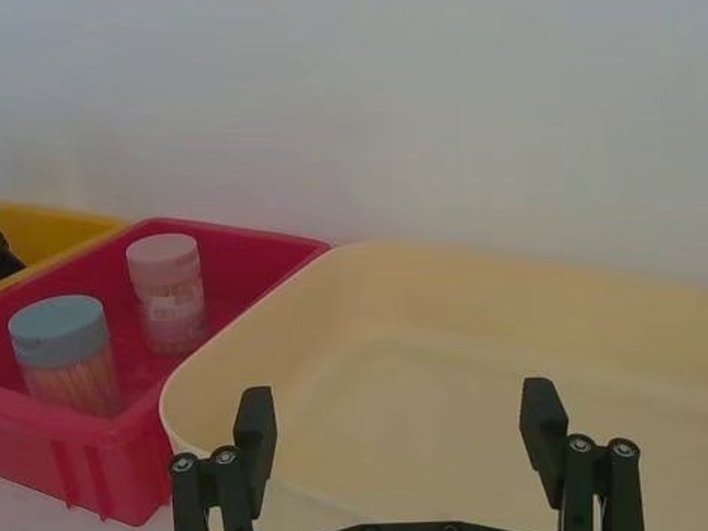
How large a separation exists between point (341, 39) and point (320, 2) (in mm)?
29

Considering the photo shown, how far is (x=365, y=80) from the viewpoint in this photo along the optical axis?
426 mm

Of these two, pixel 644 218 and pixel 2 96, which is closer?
pixel 644 218

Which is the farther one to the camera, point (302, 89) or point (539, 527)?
point (302, 89)

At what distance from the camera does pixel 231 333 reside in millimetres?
338

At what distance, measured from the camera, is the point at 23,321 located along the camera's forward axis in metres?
0.333

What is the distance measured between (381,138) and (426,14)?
0.304ft

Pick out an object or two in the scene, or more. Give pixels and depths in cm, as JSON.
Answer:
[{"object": "cream tub", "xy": [344, 266], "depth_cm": 44.4}]

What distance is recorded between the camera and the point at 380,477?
1.113 feet

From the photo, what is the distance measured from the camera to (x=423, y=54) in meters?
0.401

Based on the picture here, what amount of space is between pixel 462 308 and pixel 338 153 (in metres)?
0.153

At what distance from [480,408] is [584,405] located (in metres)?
0.067

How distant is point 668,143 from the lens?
36.5 cm

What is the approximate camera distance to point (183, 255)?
16.50 inches

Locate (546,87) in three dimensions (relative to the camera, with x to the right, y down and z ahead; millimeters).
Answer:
(125, -115, 379)

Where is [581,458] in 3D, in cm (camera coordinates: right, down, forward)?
(5.6, 4.7, 14.2)

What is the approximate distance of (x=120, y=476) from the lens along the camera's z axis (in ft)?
0.939

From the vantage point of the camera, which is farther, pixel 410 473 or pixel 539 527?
pixel 410 473
